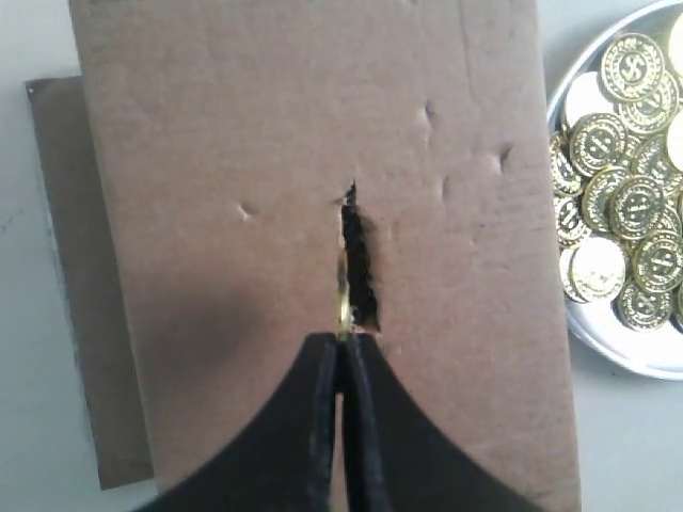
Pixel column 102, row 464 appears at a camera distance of 251 mm.
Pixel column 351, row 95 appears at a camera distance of 151 mm.
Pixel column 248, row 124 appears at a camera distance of 147 mm.
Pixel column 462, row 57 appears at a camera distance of 155 mm.
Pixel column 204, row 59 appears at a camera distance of 143 mm.
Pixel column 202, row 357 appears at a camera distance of 151 mm.
